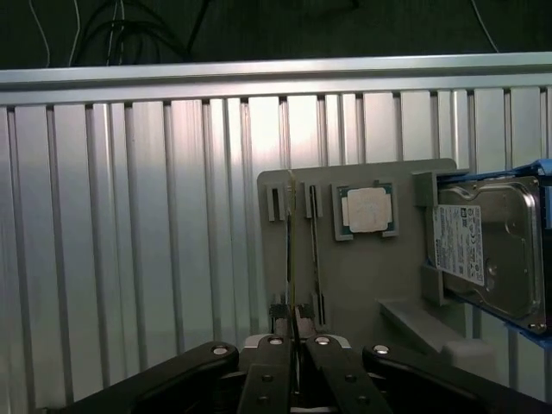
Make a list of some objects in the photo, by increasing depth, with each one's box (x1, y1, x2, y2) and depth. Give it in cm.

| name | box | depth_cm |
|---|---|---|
| silver hard drive | [426, 177, 546, 333] | 24.5 |
| gray plastic tray | [258, 159, 456, 347] | 34.6 |

